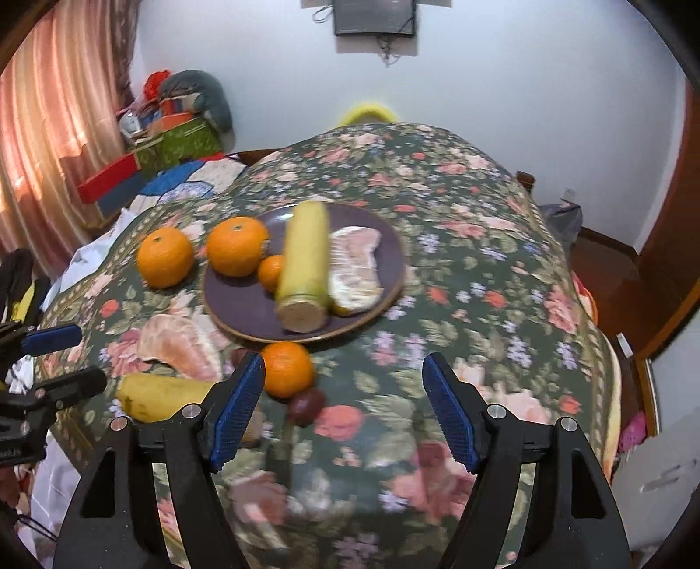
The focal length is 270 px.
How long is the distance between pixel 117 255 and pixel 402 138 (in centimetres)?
63.0

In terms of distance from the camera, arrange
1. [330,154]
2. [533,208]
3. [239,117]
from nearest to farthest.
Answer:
[533,208]
[330,154]
[239,117]

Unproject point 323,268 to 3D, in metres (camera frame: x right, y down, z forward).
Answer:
(-0.013, -0.015, 0.191)

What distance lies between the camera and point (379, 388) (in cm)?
16.7

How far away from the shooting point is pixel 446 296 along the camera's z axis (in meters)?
0.22

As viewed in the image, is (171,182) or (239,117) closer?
(171,182)

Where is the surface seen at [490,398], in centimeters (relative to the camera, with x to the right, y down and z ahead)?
(10.6, 7.7, 16.1)

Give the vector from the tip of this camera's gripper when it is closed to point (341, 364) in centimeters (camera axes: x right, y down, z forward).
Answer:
(-0.2, 1.5, 5.2)

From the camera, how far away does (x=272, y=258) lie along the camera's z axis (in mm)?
218

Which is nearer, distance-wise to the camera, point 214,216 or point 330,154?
point 214,216

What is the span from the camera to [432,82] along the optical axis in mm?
995

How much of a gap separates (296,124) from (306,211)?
57.09 inches

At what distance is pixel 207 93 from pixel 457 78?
137.9cm

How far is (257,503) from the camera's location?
0.359 feet

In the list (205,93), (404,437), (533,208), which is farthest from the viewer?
(205,93)

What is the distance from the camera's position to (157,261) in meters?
0.22

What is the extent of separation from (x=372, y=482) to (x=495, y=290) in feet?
0.65

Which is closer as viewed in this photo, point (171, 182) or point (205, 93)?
point (171, 182)

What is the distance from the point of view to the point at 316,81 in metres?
1.13

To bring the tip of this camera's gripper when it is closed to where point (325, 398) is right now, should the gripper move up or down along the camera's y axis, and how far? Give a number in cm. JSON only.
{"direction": "down", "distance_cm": 3.1}

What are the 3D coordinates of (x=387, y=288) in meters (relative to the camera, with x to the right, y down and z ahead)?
(0.036, -0.001, 0.211)

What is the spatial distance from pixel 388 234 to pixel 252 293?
0.14 metres

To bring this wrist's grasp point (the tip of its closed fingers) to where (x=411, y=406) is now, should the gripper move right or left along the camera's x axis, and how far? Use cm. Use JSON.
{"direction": "right", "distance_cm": 4.3}

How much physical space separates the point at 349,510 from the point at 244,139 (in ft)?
6.04

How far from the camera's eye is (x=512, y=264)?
24.9 cm

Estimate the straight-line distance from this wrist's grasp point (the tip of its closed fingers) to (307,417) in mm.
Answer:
48

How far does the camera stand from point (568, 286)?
0.819 ft
